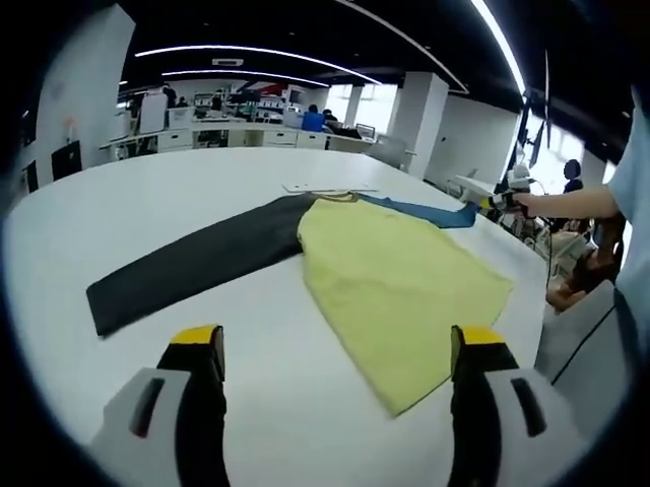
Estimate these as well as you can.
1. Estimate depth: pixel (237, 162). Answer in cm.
Approximately 63.6 centimetres
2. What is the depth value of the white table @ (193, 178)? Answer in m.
Approximately 0.477 metres
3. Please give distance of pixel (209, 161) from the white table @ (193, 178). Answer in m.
Approximately 0.181 metres
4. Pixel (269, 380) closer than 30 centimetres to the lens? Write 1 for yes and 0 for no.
1
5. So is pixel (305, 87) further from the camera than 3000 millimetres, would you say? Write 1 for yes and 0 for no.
1
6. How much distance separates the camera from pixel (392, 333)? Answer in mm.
Approximately 205 millimetres
